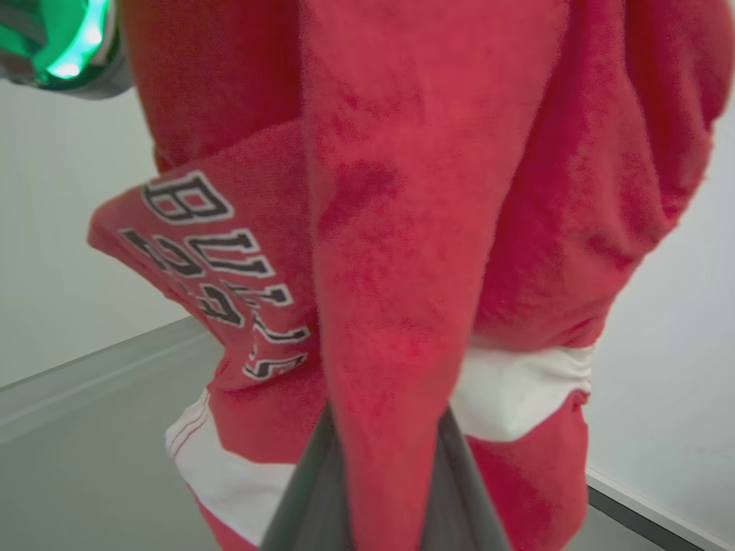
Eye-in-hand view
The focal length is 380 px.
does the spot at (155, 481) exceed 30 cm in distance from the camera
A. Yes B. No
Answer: A.
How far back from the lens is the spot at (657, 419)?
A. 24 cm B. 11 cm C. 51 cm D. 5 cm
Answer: C.
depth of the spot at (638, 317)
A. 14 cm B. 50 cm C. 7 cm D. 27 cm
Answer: B.
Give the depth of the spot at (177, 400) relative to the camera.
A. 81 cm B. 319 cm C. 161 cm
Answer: A.
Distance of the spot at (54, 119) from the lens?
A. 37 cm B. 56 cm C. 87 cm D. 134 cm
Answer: B.
